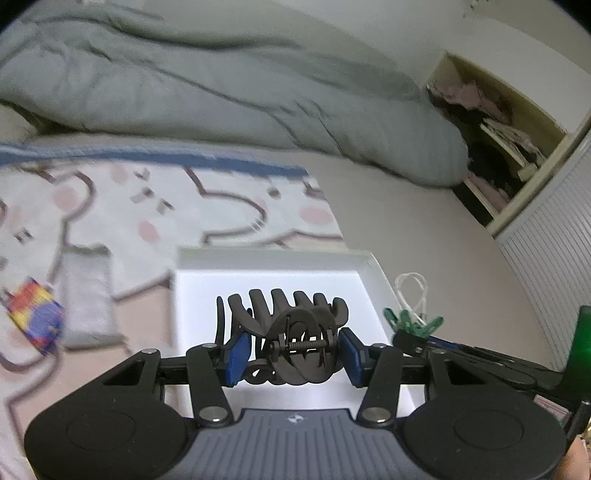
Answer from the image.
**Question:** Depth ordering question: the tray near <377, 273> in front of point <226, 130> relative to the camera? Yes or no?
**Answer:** Yes

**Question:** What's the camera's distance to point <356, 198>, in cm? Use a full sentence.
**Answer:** From the viewpoint of this photo, point <356, 198> is 69.8 cm away.

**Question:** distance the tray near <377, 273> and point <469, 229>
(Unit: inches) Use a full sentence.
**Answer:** The straight-line distance between the tray near <377, 273> and point <469, 229> is 30.0 in.

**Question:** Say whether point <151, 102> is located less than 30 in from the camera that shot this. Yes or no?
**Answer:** Yes

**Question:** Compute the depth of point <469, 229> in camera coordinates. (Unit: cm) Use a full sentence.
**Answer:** Seen from the camera, point <469, 229> lies at a depth of 94.1 cm.

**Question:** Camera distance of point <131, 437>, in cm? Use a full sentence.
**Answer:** Looking through the camera, point <131, 437> is about 4.5 cm away.

